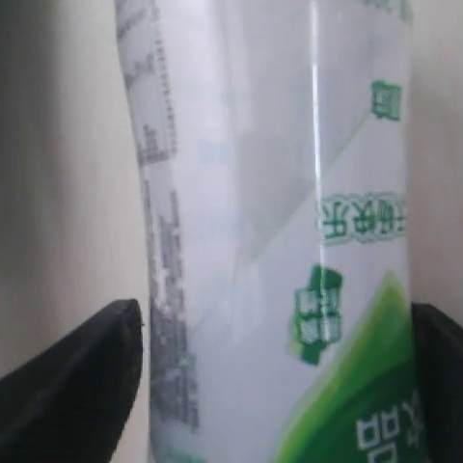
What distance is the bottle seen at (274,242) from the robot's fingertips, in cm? roughly 4.9 centimetres
